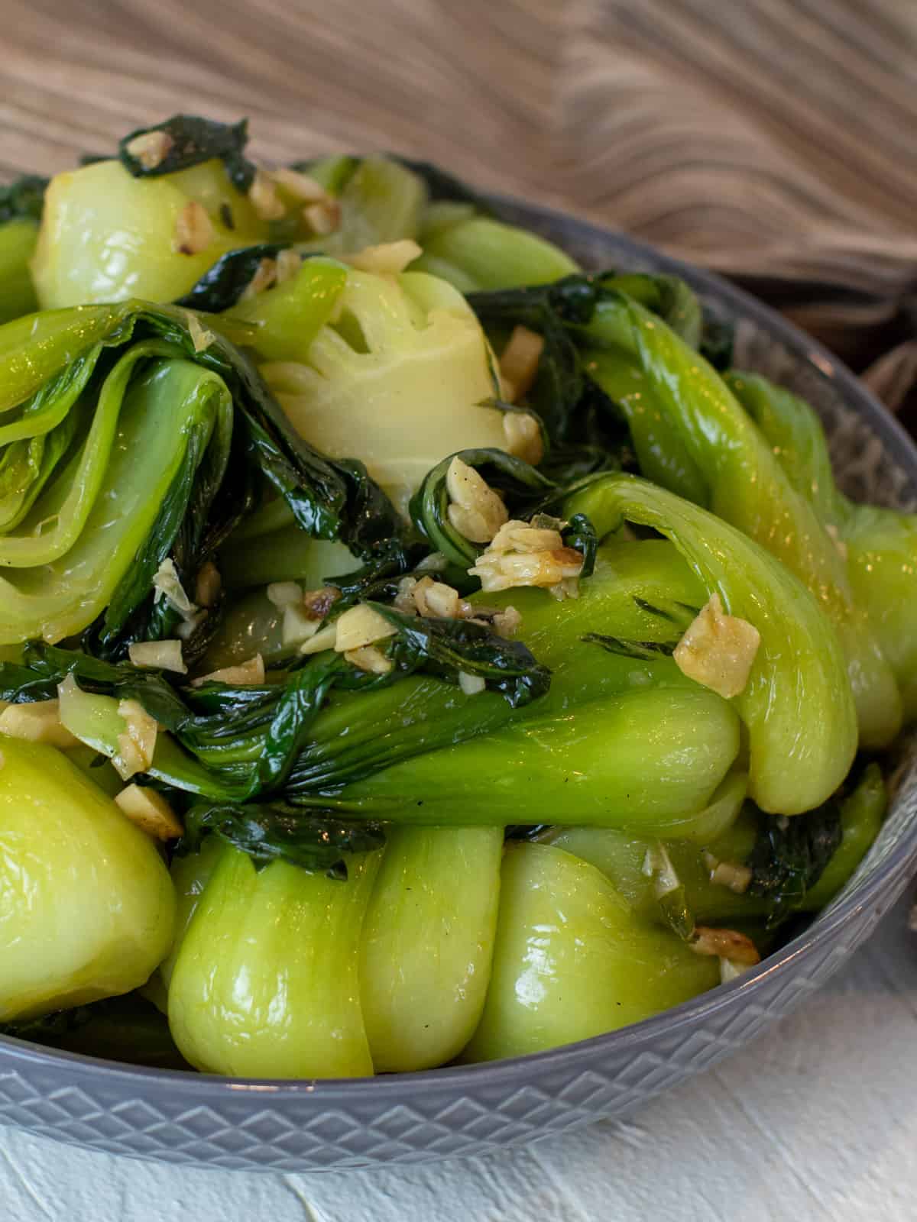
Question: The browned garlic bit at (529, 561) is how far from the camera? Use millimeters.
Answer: 254

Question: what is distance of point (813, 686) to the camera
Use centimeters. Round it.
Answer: 26

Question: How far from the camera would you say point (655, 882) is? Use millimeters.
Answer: 262

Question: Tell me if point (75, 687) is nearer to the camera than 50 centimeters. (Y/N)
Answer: Y

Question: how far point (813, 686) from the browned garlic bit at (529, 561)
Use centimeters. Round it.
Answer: 5

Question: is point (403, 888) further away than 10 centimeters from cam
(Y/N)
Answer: Y

